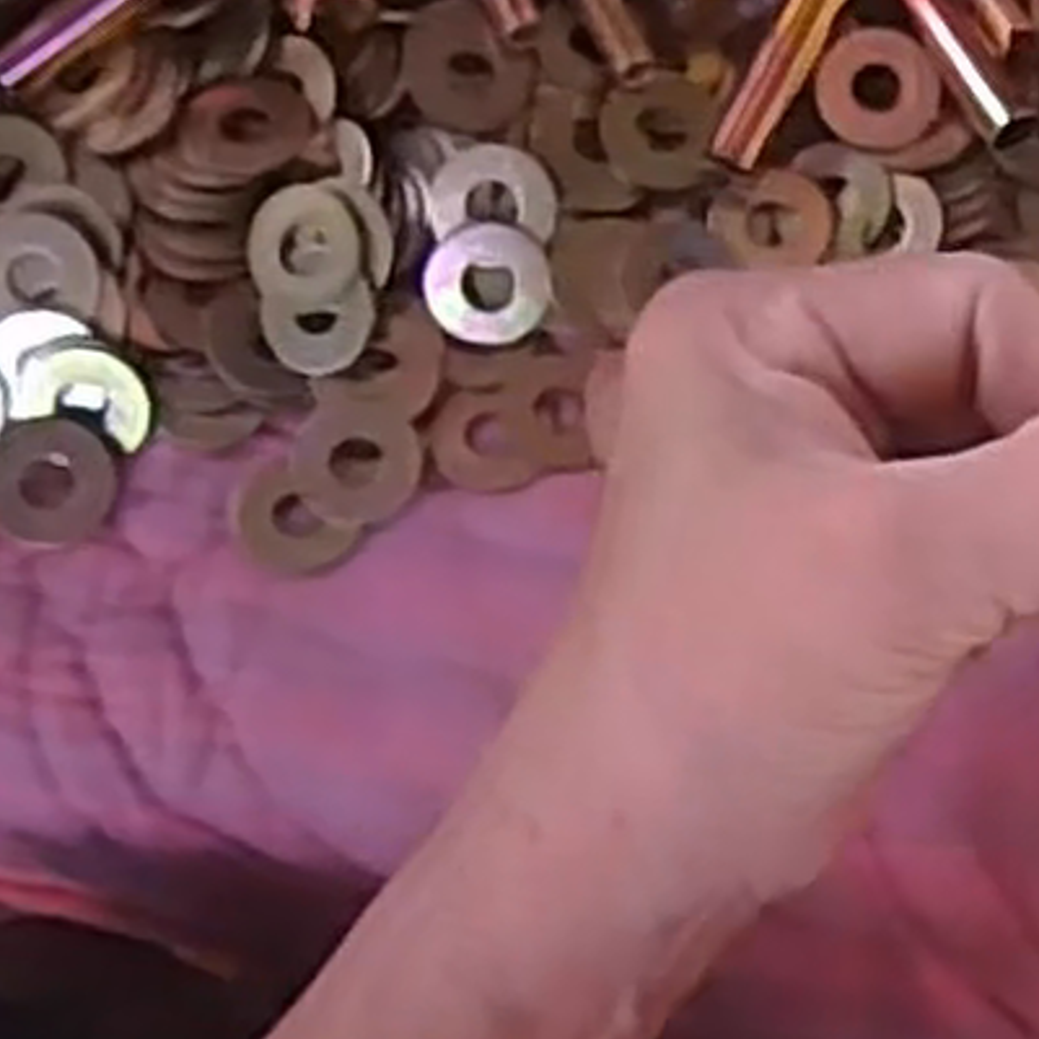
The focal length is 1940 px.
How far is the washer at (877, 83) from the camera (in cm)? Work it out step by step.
Endpoints: (879, 25), (880, 157)
Actual size ≈ 2.7 cm
Apparent size = √((880 - 879)² + (157 - 25)²) = 132 px
Depth = focal length · actual size / apparent size = 1940 · 2.7 / 132 = 39.7 cm
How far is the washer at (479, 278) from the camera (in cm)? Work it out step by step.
Endpoints: (420, 285), (553, 285)
Actual size ≈ 2.6 cm
Apparent size = 553 - 420 = 133 px
Depth = focal length · actual size / apparent size = 1940 · 2.6 / 133 = 37.9 cm
